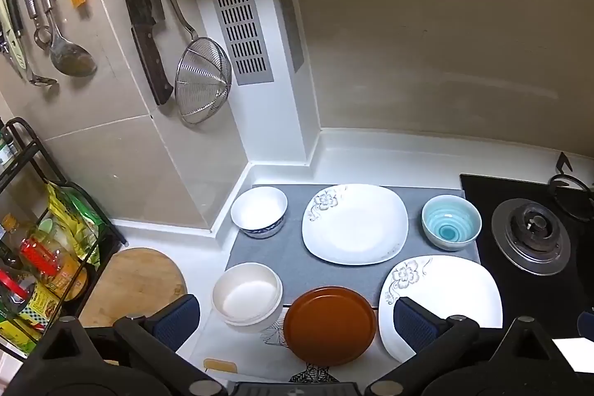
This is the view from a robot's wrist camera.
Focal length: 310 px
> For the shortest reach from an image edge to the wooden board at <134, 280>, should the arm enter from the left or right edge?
Left
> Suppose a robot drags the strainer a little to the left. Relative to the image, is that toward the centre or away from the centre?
Away from the centre
